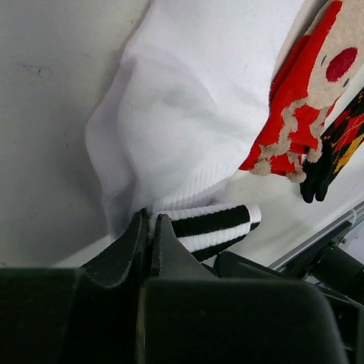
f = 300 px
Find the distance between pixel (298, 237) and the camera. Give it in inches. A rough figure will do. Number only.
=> 15
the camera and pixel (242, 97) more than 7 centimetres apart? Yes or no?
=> Yes.
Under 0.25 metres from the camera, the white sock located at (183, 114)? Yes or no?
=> Yes.
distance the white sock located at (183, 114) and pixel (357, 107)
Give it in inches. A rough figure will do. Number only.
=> 8
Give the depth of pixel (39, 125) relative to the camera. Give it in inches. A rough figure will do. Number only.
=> 4
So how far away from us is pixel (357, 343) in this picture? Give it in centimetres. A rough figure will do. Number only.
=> 15
